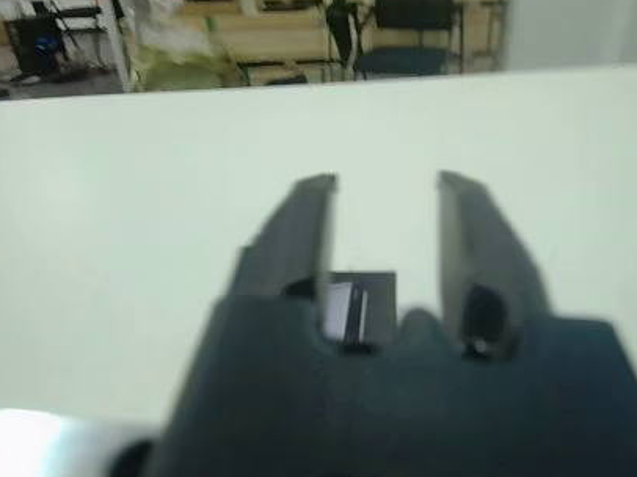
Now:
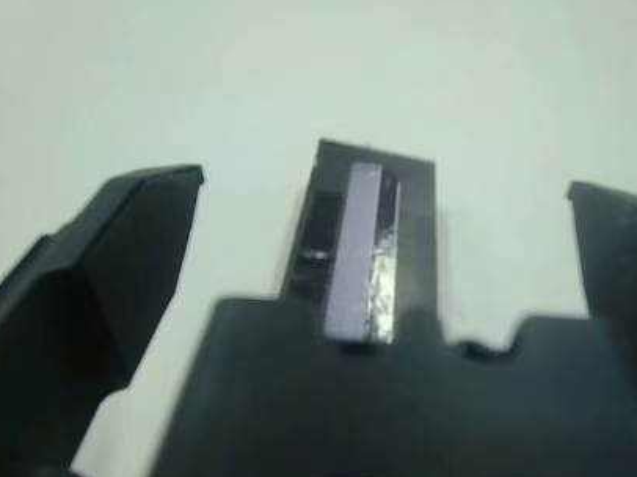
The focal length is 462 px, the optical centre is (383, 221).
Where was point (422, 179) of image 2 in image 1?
[386, 287]
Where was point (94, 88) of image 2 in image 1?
[139, 271]
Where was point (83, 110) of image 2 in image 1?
[130, 288]
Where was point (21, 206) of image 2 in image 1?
[82, 366]
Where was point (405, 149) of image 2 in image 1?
[383, 268]
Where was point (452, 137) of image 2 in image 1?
[423, 250]
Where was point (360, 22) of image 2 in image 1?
[343, 179]
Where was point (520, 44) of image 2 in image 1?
[480, 166]
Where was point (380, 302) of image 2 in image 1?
hidden
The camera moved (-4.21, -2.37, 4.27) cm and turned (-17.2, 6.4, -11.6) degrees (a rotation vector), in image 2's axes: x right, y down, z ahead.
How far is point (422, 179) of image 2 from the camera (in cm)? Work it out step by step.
In image 1: (386, 287)
Lens distortion: small
With the camera's turn undone = (386, 287) rotated by (17.2, -6.4, 11.6) degrees = (335, 142)
Parallax in x = 335 - 422 = -87 px
Pixels from centre = 335 - 383 = -48 px
Depth = (focal length * move right - pixels from centre * move ahead) / parallax = (462 * (-4.21) - (-48) * 4.27) / (-87) = (-1945.02 - (-204.96)) / (-87) = -1740.06 / (-87) = 20.0 cm
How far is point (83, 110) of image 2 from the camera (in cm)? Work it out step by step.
In image 1: (130, 288)
Lens distortion: small
With the camera's turn undone = (130, 288) rotated by (17.2, -6.4, 11.6) degrees = (58, 86)
Parallax in x = 58 - 83 = -25 px
Pixels from centre = 58 - 383 = -325 px
Depth = (focal length * move right - pixels from centre * move ahead) / parallax = (462 * (-4.21) - (-325) * 4.27) / (-25) = (-1945.02 - (-1387.75)) / (-25) = -557.27 / (-25) = 22.3 cm
